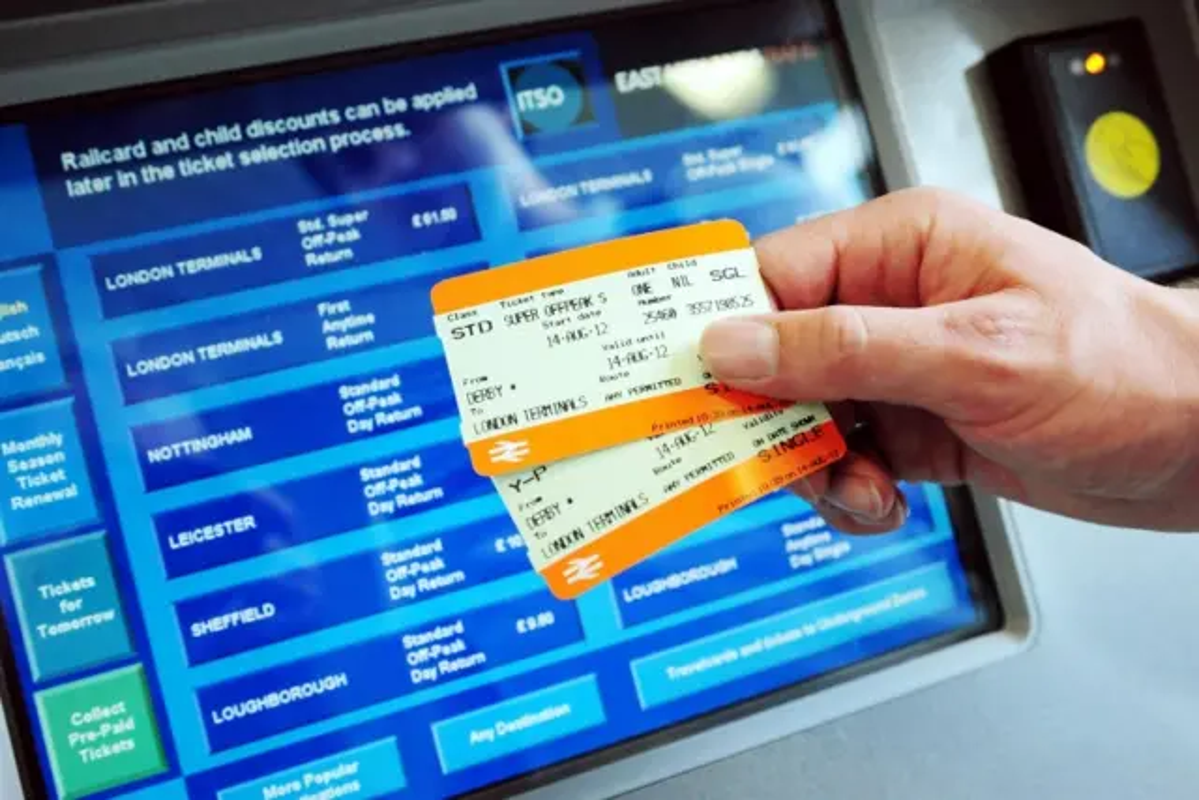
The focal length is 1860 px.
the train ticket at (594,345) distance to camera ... 0.478 m
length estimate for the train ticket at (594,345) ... 0.084 m
